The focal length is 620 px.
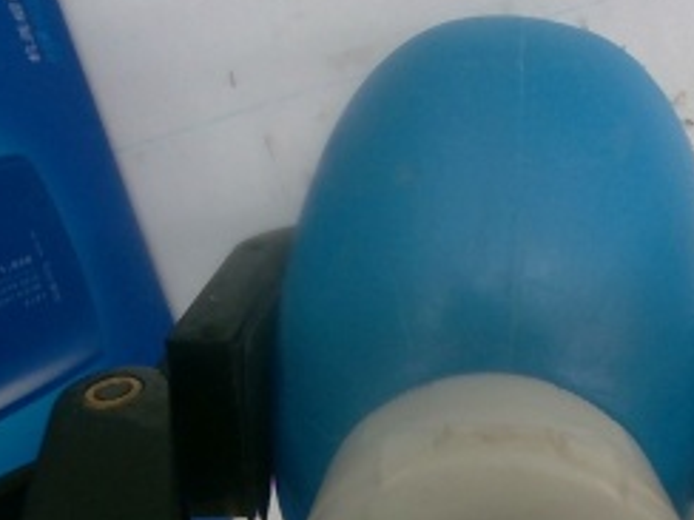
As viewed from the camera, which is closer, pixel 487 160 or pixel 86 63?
pixel 487 160

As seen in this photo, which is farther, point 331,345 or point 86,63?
point 86,63

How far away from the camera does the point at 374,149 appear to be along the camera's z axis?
0.08 m

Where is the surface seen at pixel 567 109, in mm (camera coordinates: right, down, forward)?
(29, -20, 78)

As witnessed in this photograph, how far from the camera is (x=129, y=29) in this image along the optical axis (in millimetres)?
229

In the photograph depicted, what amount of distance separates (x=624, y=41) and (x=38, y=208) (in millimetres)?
197

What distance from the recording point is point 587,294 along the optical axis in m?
0.07

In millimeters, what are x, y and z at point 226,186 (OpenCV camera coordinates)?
(-45, -28, 239)

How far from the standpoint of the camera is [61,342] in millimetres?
194

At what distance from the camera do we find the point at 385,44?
213 mm

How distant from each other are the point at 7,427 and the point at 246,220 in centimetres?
10.4

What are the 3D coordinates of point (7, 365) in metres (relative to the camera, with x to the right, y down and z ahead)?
(-0.089, 0.028, 0.174)

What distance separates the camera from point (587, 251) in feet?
0.23

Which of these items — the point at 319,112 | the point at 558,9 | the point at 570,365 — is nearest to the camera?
the point at 570,365

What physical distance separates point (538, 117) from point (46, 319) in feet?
0.54

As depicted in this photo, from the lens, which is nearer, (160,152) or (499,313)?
(499,313)

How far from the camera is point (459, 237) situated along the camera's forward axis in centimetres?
7.2

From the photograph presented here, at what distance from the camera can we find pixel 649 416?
0.227ft

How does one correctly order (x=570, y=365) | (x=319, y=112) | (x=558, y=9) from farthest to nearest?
(x=319, y=112)
(x=558, y=9)
(x=570, y=365)

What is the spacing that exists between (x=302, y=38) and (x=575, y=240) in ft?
0.56

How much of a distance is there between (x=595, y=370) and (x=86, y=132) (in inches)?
8.25

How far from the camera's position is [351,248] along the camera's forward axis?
3.02 inches
